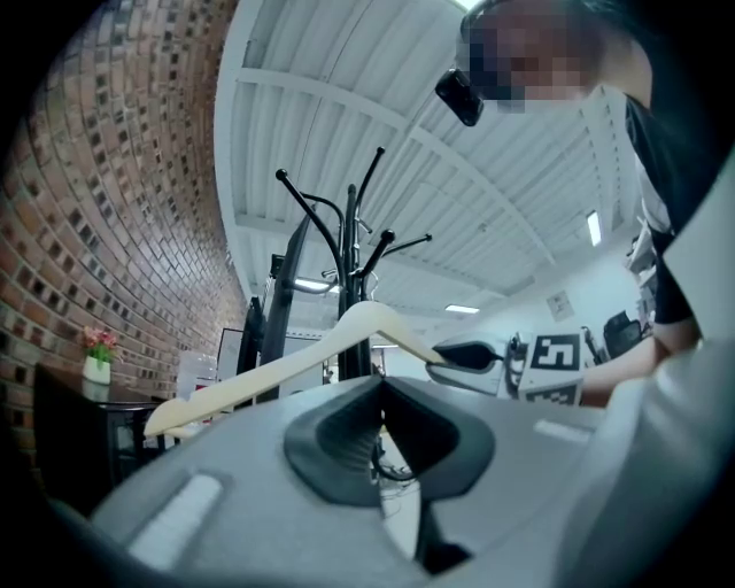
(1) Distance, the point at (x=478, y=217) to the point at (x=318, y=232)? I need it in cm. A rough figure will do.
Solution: 200 centimetres
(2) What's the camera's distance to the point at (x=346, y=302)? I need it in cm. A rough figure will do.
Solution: 28 centimetres
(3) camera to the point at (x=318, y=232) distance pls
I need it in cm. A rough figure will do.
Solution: 196 centimetres
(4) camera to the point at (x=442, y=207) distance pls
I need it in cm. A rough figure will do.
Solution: 178 centimetres
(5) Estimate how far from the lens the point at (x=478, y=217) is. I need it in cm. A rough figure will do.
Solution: 190 centimetres
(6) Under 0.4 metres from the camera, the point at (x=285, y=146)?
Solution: no
